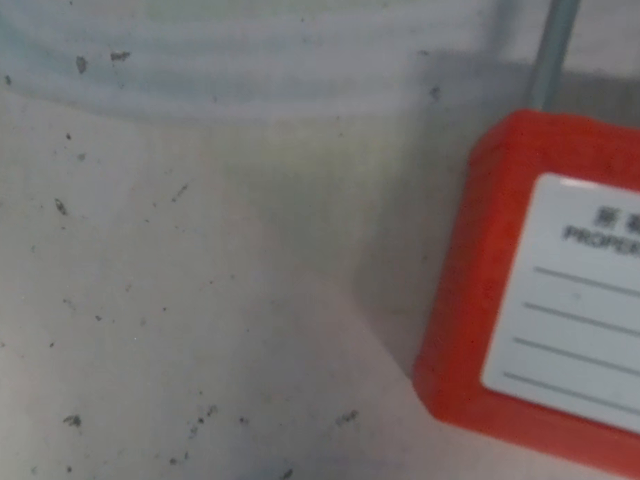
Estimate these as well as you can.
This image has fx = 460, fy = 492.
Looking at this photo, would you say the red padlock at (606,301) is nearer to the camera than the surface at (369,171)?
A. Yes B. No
A

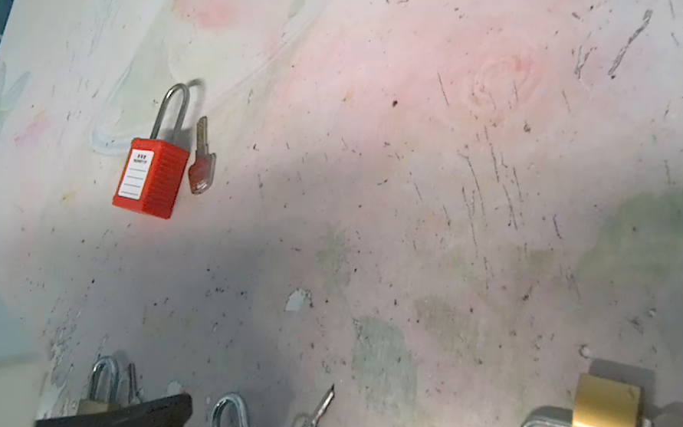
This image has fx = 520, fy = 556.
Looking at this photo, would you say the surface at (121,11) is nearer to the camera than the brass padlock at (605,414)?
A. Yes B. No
B

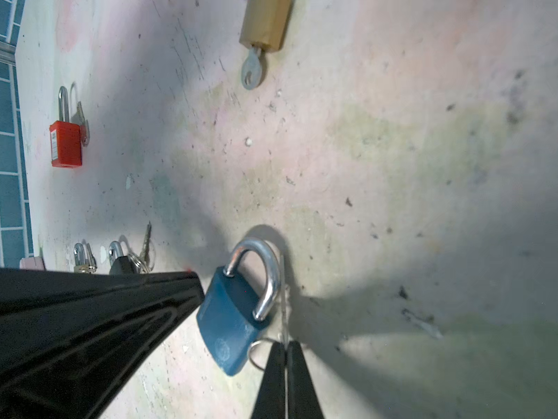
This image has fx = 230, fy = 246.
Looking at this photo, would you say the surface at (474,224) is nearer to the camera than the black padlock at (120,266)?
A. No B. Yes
B

